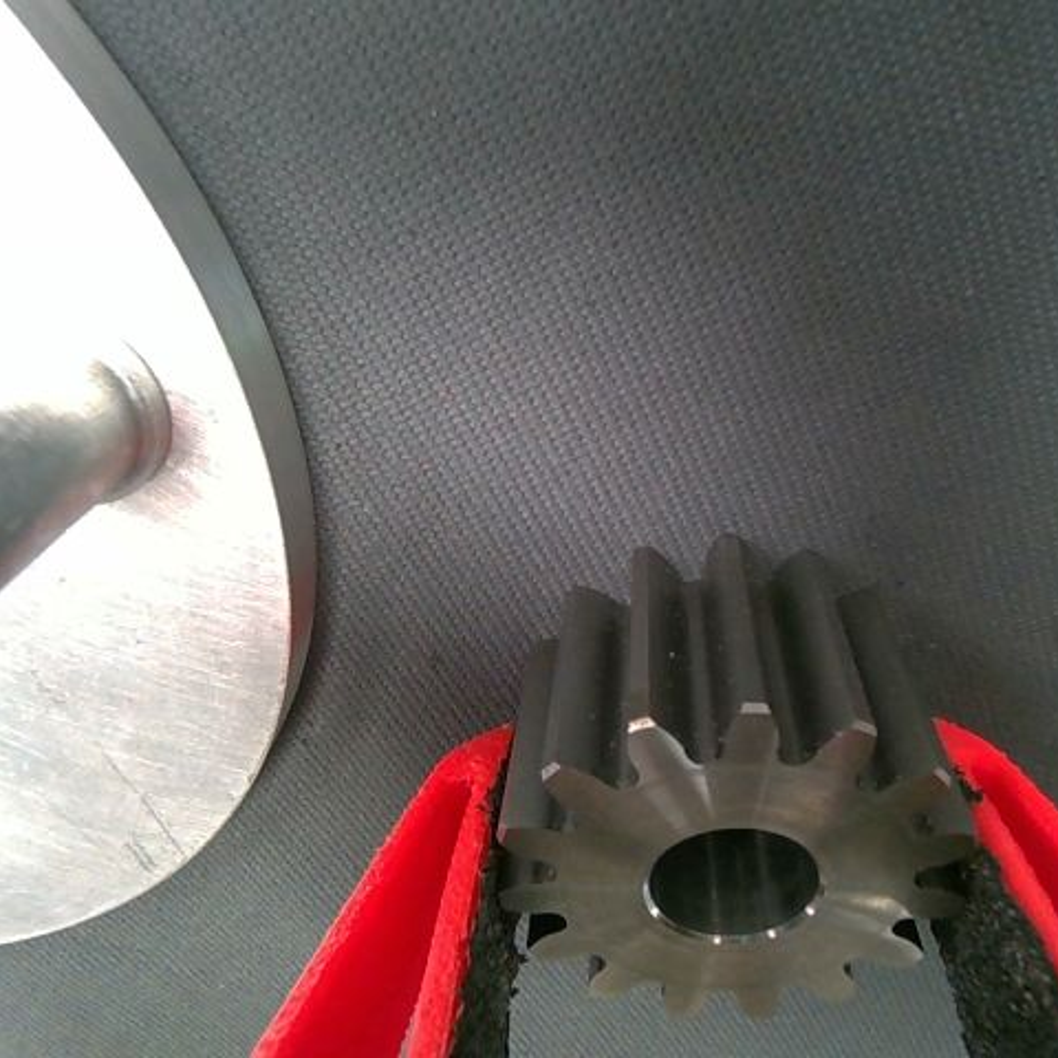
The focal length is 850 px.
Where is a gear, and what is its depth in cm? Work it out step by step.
Location: (710, 814)
Edges: (516, 739), (971, 823)
Apparent size = √((971 - 516)² + (823 - 739)²) = 463 px
Physical size ≈ 4.3 cm
Depth = focal length × physical size / apparent size = 850 × 4.3 / 463 = 7.9 cm
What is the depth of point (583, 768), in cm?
7.1
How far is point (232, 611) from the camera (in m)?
0.08
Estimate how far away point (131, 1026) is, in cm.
13.4
